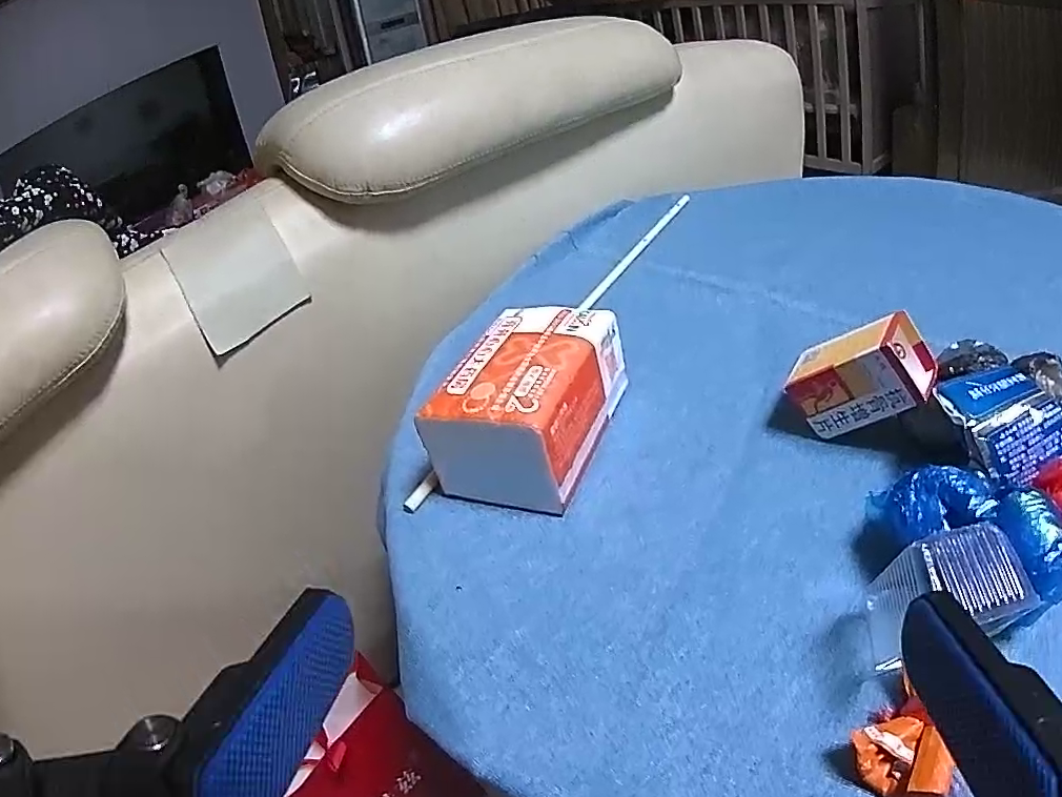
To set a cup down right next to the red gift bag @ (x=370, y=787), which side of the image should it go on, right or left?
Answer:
left
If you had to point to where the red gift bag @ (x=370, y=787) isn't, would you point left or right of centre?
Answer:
right
